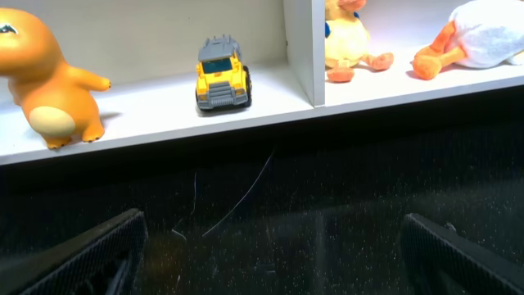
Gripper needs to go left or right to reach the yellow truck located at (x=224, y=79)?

Left, I think.

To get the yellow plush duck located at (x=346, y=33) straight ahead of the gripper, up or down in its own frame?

You'd move up.

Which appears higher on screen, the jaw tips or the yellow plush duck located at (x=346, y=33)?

In the image, the yellow plush duck located at (x=346, y=33) appears higher than the jaw tips.

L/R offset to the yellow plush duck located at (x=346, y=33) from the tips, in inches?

Just about 3.8 in to the right.

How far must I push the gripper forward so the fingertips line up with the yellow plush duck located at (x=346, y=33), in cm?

Looks like 30.7 cm.

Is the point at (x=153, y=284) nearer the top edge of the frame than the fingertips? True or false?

False.

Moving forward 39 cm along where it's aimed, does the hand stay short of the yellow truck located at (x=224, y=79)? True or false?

false

